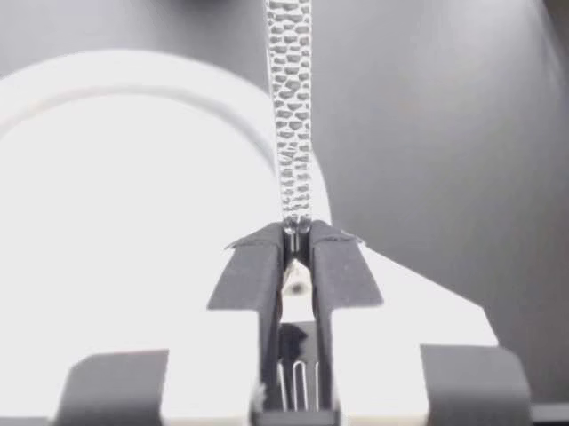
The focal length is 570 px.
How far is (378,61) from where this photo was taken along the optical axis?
46.0 centimetres

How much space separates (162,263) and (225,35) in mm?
206

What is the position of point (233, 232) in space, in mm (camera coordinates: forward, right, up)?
(361, -44, -15)

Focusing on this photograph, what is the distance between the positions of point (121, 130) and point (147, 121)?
1.9 cm

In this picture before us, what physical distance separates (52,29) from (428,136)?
0.983 feet

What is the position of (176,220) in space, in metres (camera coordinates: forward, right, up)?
(0.361, -0.080, -0.007)

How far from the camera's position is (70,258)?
13.38 inches

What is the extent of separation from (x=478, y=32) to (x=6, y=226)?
401mm

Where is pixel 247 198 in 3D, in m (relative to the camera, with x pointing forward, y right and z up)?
(0.376, -0.036, 0.008)

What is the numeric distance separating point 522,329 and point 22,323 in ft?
0.977

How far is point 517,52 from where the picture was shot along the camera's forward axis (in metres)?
0.486

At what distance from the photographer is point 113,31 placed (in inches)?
17.45

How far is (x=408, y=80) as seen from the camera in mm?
453

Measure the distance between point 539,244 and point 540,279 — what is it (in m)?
0.026

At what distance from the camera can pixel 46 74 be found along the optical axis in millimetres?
402

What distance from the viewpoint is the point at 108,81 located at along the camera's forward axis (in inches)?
16.07

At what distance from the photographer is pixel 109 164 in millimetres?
377

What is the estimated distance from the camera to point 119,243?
348mm
